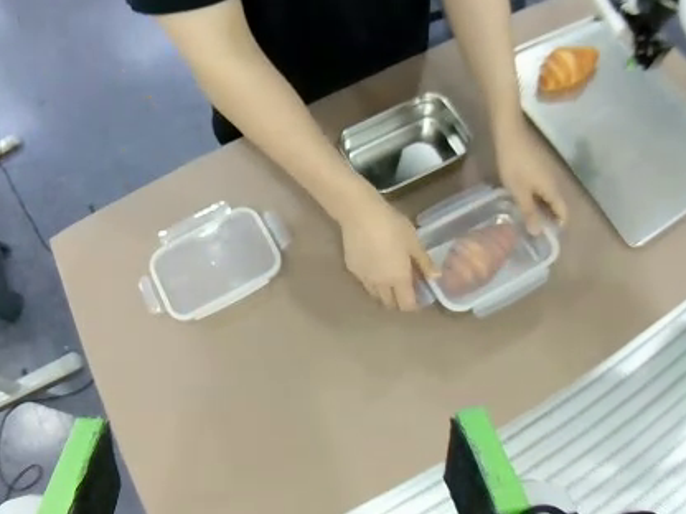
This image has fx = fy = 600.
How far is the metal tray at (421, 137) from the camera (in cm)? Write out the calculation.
Actual span ≈ 11.6 cm
Opposite edges: (390, 109), (421, 177)
Span in pixels = sqrt((421 - 390)^2 + (177 - 109)^2) = 75 px
Depth = focal length * actual span / span in pixels = 600 * 11.6 / 75 = 92.8 cm
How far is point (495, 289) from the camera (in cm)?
80.5
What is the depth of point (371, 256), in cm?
74.7
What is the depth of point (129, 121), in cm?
218.3
